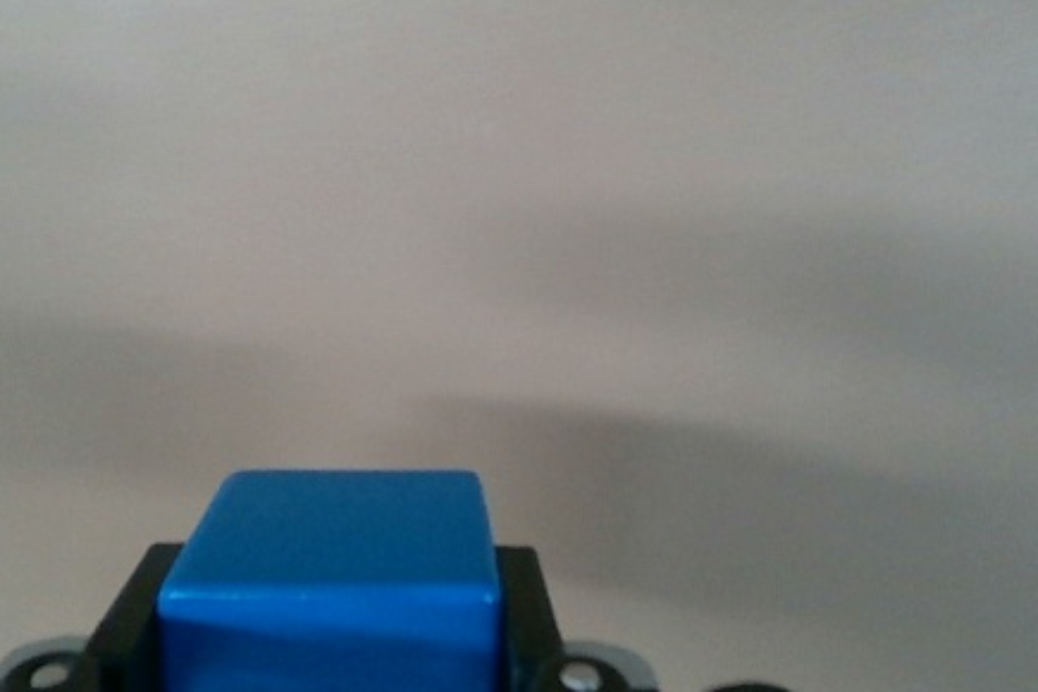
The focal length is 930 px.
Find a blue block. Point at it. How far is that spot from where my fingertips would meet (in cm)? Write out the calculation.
Where the fingertips would meet: at (348, 597), depth ≈ 16.4 cm
Blue block: at (330, 655), depth ≈ 12.5 cm
Forward = object depth - fingertip depth = 12.5 - 16.4 = -3.9 cm
Right of the fingertips ≈ 0.0 cm
Down from the fingertips ≈ -0.6 cm
Distance = sqrt(forward^2 + right^2 + down^2) = sqrt((-3.9)^2 + 0.0^2 + (-0.6)^2) = 3.9 cm
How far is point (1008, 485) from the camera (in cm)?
27.7
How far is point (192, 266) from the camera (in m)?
0.294
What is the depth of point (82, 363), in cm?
30.6
